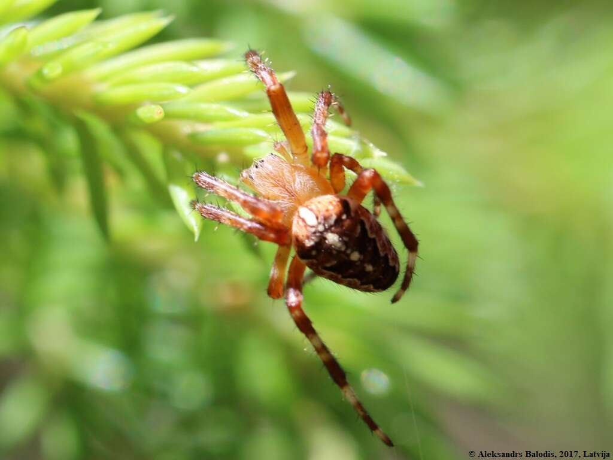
Operator: what depth is the spider at column 314, row 218 at
[inches] Roughly is fine. Number only.
Robot: 2
Operator: How long is the spider at column 314, row 218 in actual size? [inches] Roughly is fine. Number only.
Robot: 1
